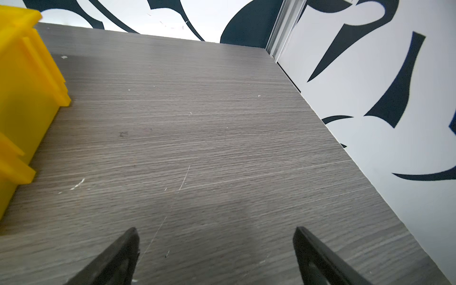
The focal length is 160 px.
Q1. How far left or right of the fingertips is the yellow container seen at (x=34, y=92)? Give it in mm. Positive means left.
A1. 166

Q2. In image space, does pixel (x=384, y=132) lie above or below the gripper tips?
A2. Above.

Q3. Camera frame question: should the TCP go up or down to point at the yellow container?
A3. up

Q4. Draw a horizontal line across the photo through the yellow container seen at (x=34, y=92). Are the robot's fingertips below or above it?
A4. Below.

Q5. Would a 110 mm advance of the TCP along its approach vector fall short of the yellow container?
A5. No.

